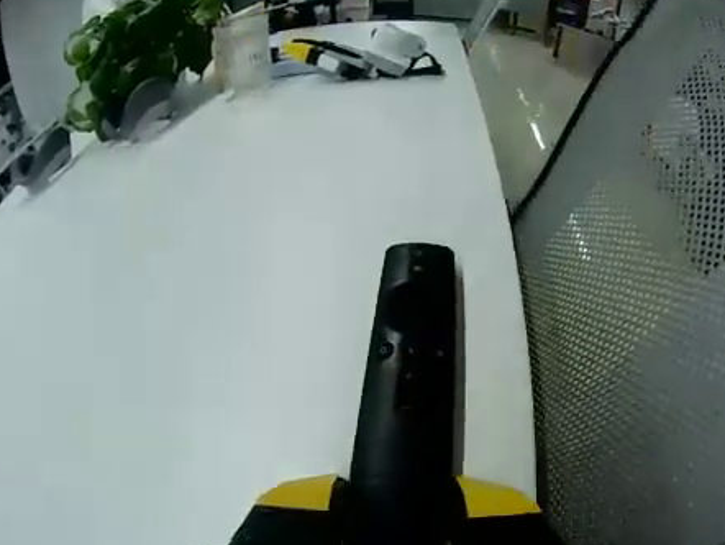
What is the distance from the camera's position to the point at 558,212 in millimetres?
180

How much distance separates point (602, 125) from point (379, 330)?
0.168 m

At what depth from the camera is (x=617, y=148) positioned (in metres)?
0.137

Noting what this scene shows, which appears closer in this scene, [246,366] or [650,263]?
[650,263]

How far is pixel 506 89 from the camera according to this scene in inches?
92.18

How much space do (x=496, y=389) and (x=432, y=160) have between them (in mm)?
198

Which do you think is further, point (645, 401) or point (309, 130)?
point (309, 130)

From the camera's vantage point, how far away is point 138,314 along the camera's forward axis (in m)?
0.190

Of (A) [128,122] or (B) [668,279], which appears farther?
(A) [128,122]

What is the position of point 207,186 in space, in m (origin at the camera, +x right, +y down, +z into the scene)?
(-0.139, -0.078, 0.283)

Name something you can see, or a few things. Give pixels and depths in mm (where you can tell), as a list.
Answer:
- long black remote (409,393): 116 mm
- white table (151,343): 173 mm
- potted plant (140,40)

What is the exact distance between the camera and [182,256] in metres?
0.221

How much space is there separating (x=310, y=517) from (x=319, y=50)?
51.7 centimetres

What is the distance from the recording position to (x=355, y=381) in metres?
0.149

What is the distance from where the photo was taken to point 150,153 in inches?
14.80

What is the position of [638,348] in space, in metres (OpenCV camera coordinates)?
(0.111, 0.029, 0.105)

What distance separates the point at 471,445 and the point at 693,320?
10.2 cm

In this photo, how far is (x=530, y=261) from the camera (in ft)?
0.637
